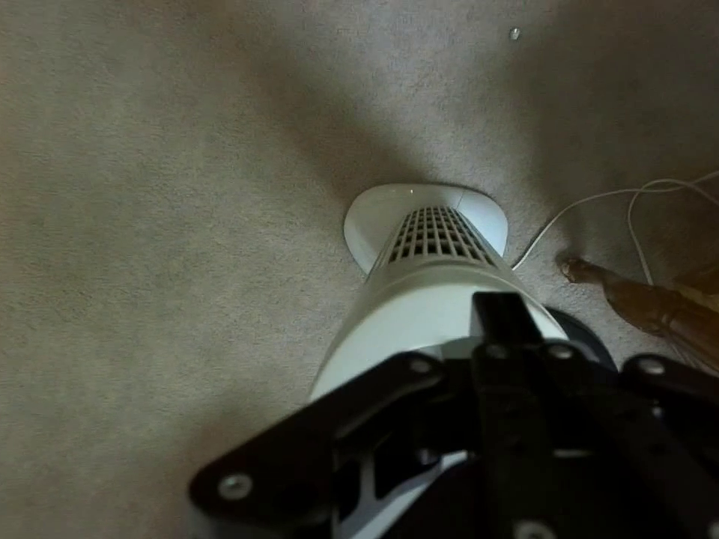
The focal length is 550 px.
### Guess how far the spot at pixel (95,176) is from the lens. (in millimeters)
Close to 984 millimeters.

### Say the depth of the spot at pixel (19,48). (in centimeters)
About 95.6 centimeters from the camera.

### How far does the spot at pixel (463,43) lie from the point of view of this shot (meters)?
Approximately 0.884 meters.

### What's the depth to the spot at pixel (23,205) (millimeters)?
1004 millimeters, roughly.

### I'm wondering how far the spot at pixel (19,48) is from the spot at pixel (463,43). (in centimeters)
Roughly 73.8 centimeters in a straight line.

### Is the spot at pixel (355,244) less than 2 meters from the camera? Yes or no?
Yes

